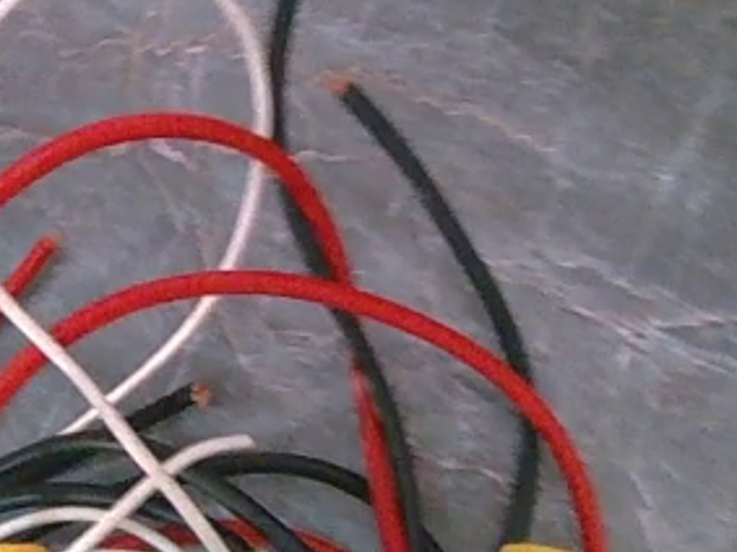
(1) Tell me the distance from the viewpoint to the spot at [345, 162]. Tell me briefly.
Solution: Depth: 16.9 centimeters.
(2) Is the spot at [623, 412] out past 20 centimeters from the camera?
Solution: No
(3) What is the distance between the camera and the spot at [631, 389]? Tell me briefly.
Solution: 15.9 centimeters, roughly.
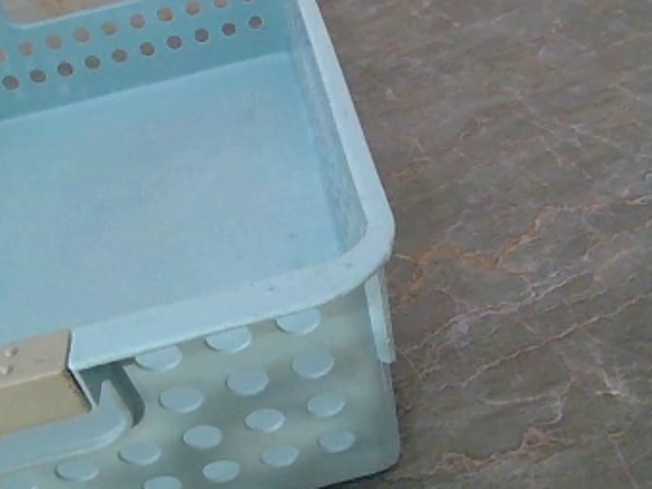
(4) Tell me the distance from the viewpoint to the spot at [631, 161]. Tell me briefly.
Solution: Depth: 28.3 centimeters.
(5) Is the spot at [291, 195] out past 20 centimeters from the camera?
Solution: Yes
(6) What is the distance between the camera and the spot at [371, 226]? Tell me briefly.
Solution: 15.0 centimeters, roughly.
